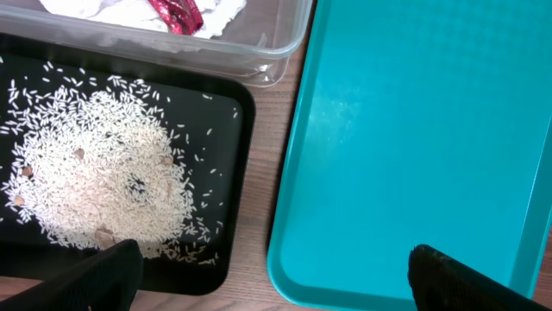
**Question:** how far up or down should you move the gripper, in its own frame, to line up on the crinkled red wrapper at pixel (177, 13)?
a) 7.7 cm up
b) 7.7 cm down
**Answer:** a) 7.7 cm up

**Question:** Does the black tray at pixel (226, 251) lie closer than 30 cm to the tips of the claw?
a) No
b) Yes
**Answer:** b) Yes

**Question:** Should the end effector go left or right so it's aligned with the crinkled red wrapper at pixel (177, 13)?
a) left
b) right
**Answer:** a) left

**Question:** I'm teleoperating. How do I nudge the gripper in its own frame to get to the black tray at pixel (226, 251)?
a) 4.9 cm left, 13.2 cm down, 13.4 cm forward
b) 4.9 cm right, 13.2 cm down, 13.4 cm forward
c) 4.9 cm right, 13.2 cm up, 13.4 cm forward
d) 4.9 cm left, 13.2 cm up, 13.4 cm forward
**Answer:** a) 4.9 cm left, 13.2 cm down, 13.4 cm forward

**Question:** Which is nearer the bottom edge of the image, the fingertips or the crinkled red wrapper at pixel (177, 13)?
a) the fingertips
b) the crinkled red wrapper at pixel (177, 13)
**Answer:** a) the fingertips

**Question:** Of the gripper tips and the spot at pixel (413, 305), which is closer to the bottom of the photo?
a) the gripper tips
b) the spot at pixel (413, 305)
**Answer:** b) the spot at pixel (413, 305)

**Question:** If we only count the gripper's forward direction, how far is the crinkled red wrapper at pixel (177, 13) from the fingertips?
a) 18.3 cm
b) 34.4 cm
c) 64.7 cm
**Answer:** a) 18.3 cm

